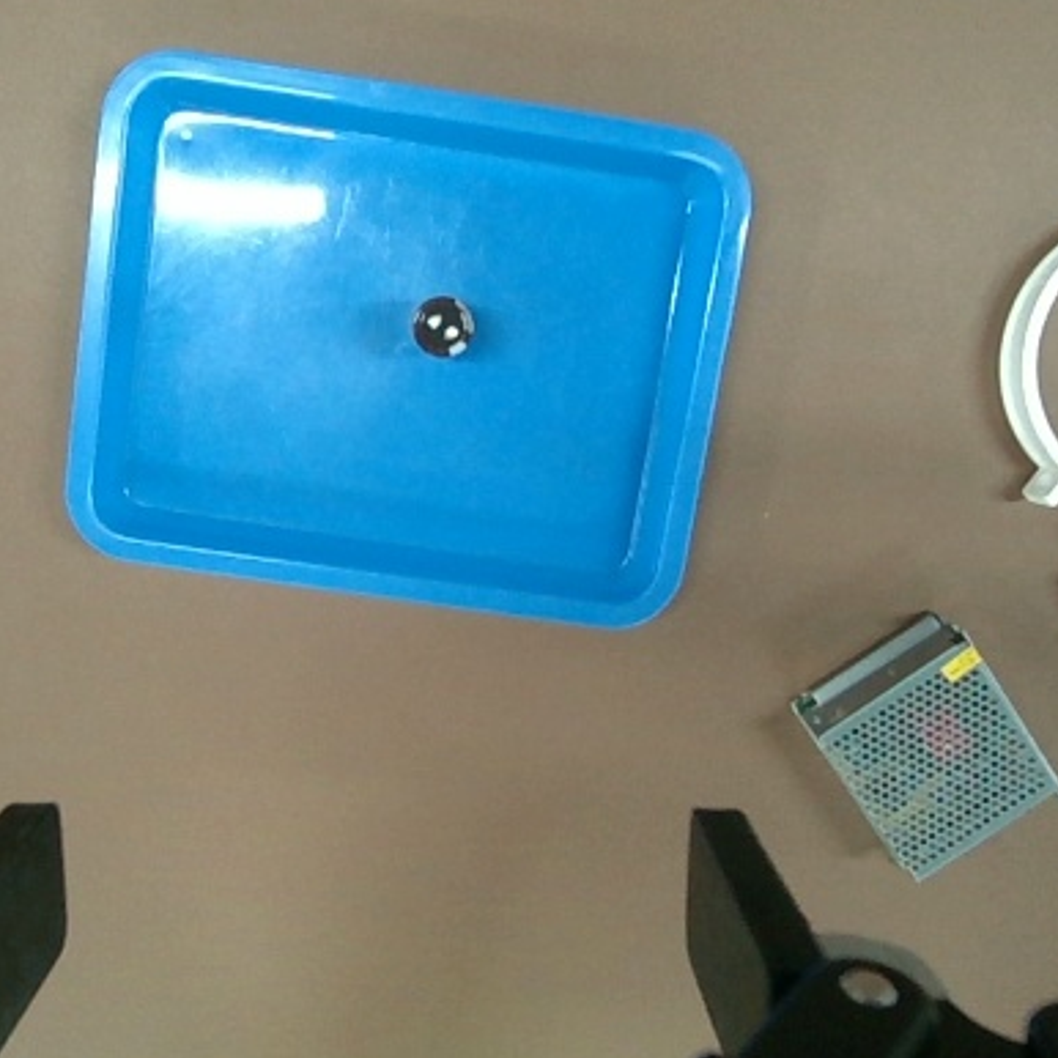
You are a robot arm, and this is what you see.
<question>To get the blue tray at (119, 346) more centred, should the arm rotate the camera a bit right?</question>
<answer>no</answer>
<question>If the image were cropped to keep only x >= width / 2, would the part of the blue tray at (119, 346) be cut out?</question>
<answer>yes</answer>
